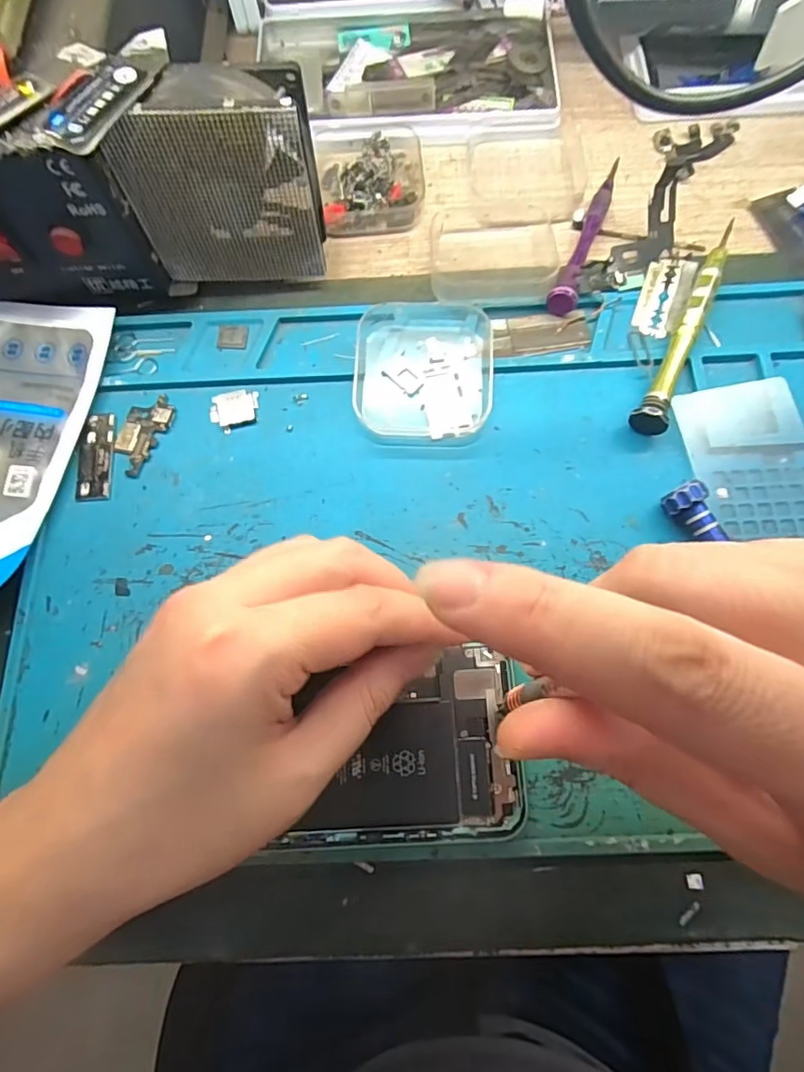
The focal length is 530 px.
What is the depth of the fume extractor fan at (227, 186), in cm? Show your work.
Edge pixels: (105, 162), (315, 162)
Actual size across the line of sight ≈ 9.4 cm
Size in pixels = 315 − 105 = 210 px
Distance = focal length × actual size ÷ size in pixels = 530 × 9.4 ÷ 210 = 23.7 cm
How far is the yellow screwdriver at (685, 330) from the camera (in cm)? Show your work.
Edge pixels: (733, 223), (634, 432)
Actual size across the line of sight ≈ 10.9 cm
Size in pixels = √((733 − 634)² + (432 − 223)²) = 231 px
Distance = focal length × actual size ÷ size in pixels = 530 × 10.9 ÷ 231 = 25.0 cm
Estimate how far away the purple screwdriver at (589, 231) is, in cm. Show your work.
Edge pixels: (618, 161), (549, 313)
Actual size across the line of sight ≈ 8.7 cm
Size in pixels = √((618 − 549)² + (313 − 161)²) = 167 px
Distance = focal length × actual size ÷ size in pixels = 530 × 8.7 ÷ 167 = 27.6 cm
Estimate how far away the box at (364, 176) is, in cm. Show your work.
Edge pixels: (375, 130), (375, 235)
Actual size across the line of sight ≈ 5.7 cm
Size in pixels = 235 − 130 = 105 px
Distance = focal length × actual size ÷ size in pixels = 530 × 5.7 ÷ 105 = 28.8 cm
